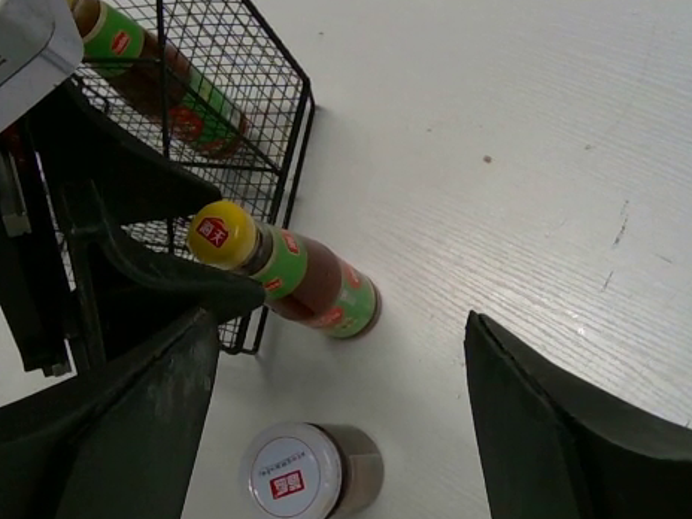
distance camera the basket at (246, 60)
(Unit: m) I'd estimate 0.564 meters.
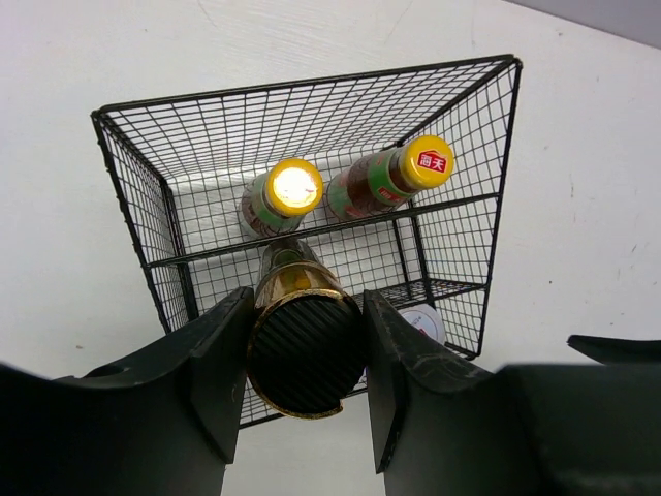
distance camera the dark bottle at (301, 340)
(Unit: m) I'd estimate 0.125 meters.
